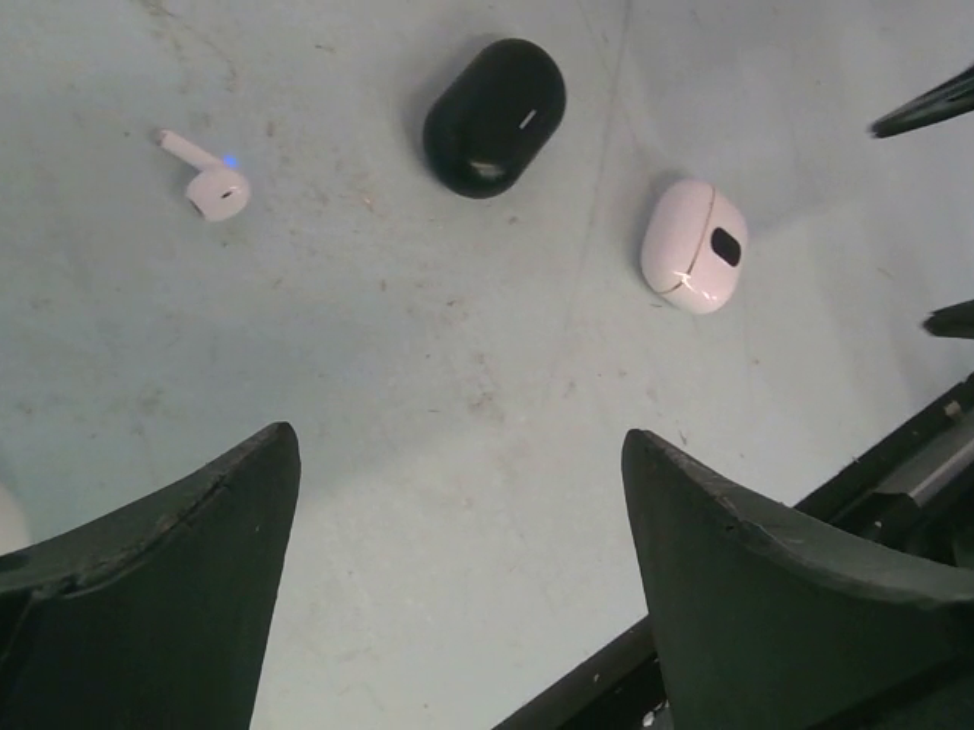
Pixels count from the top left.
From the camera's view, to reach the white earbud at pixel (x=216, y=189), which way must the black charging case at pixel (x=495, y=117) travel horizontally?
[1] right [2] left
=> [2] left
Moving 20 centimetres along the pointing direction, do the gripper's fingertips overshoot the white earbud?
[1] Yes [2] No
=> [1] Yes
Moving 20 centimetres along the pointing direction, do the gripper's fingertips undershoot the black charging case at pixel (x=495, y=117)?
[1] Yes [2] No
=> [2] No
